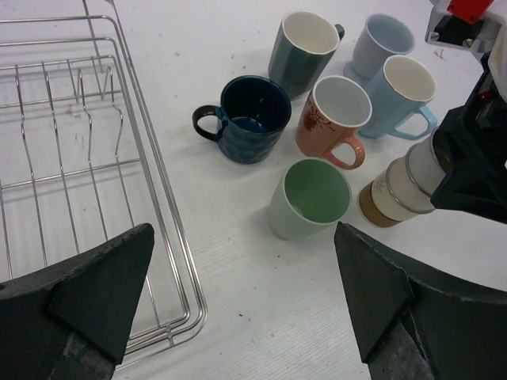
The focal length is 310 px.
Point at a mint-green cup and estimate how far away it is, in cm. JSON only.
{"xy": [312, 197], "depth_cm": 39.0}
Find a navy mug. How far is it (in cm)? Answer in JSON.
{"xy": [252, 114], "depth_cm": 44.7}
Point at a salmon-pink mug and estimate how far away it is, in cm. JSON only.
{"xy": [337, 110], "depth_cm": 42.8}
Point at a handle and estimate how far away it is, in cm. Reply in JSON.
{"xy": [426, 114], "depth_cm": 41.8}
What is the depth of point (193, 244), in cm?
37.6
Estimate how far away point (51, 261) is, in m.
0.33
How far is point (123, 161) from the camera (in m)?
0.39
